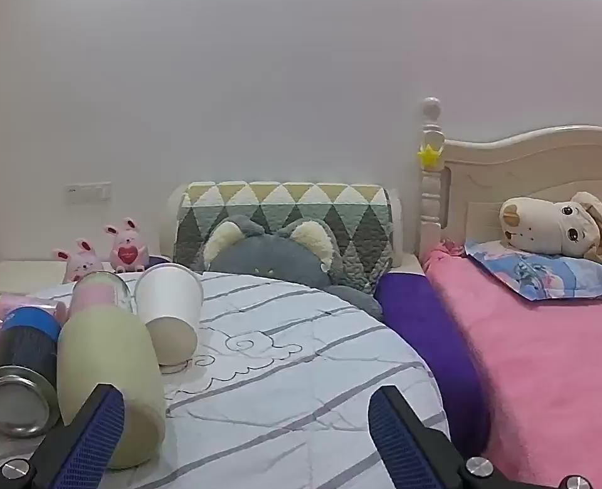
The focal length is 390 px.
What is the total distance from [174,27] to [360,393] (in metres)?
1.38

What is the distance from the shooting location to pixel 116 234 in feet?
3.26

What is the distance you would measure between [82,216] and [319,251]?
103.4 cm

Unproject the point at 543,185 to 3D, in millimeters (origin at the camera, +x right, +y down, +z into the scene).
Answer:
(850, -226, 1151)

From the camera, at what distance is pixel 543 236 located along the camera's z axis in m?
0.98

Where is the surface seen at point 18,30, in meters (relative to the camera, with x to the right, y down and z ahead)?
(-1.228, -1.058, 1.230)

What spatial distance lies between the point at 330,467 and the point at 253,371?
12.5cm

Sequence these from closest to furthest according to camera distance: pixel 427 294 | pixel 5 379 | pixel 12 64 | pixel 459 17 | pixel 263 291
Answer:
pixel 5 379, pixel 263 291, pixel 427 294, pixel 459 17, pixel 12 64

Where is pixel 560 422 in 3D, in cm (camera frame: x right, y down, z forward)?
(38.8, 23.4, 42.2)

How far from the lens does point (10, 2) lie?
1194 millimetres

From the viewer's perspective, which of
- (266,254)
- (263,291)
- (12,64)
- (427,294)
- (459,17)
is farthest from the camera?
(12,64)

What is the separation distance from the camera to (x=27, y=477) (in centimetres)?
5.4

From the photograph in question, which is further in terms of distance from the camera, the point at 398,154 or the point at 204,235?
the point at 398,154

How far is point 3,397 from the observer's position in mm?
183

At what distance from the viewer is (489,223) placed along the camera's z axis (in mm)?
1185

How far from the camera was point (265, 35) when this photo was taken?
118.0cm

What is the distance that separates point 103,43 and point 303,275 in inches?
46.62

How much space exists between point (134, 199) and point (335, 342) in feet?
4.09

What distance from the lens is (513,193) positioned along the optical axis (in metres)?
1.17

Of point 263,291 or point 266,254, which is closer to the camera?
point 263,291

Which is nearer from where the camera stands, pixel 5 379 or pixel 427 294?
pixel 5 379

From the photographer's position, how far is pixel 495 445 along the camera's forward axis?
19.47 inches

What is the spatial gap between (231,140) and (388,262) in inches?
26.04
